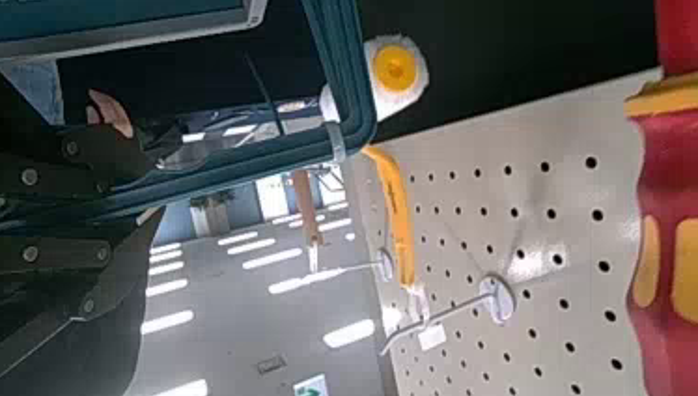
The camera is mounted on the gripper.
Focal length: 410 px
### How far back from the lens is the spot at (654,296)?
0.11 m

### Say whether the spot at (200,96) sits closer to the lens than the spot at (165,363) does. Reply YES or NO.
YES

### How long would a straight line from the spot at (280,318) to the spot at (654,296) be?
3.23 m

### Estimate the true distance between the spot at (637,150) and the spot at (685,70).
0.11 m

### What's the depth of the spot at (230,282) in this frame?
3.39 m

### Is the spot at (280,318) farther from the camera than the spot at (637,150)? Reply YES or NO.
YES

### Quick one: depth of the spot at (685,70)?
0.10 m

